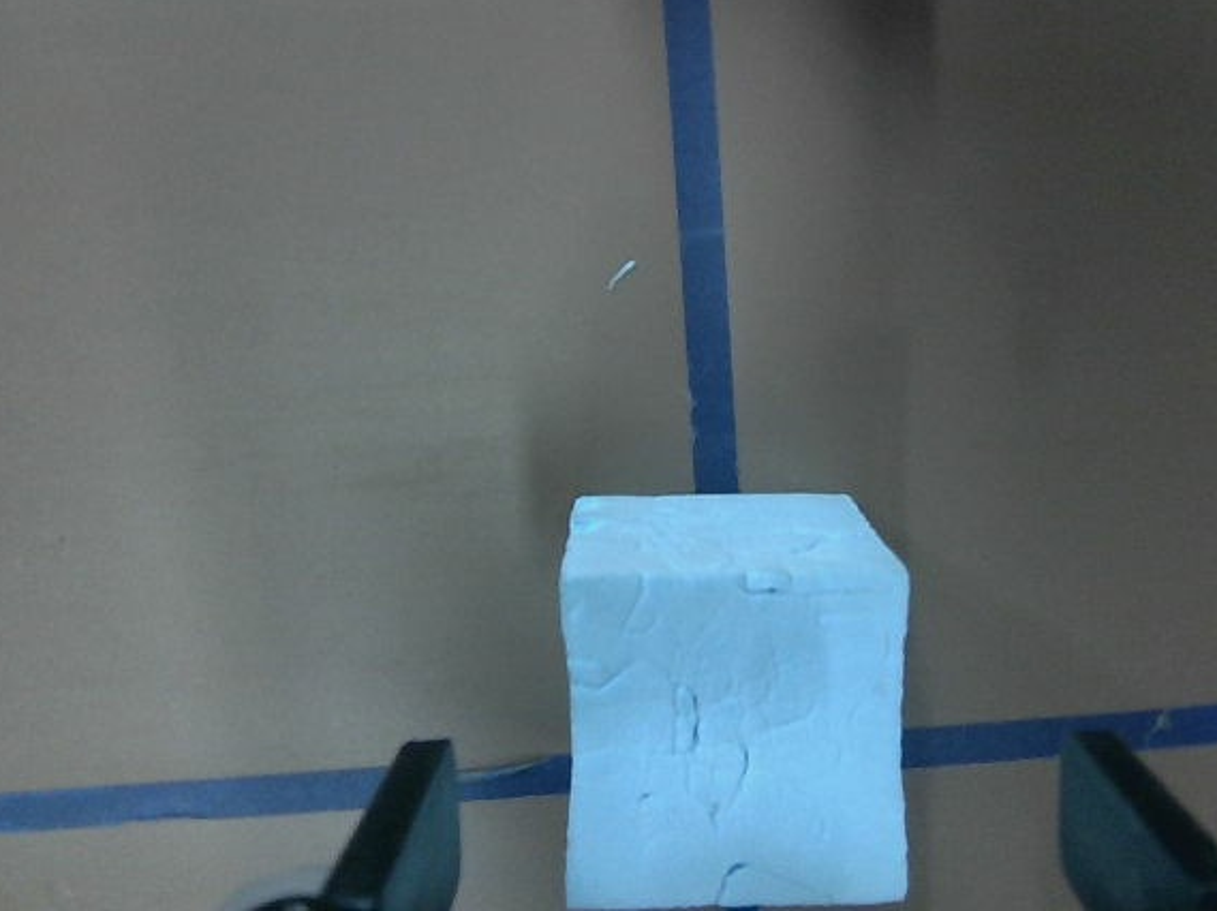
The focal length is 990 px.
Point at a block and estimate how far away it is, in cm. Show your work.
Position in the image: (734, 623)
Edge pixels: (571, 703), (898, 698)
Size in pixels = sqrt((898 - 571)^2 + (703 - 698)^2) = 327 px
Real size: about 5.4 cm
Depth = focal length * real size / size in pixels = 990 * 5.4 / 327 = 16.3 cm
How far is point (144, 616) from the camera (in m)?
0.22
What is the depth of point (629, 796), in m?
0.17
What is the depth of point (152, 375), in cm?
21.2
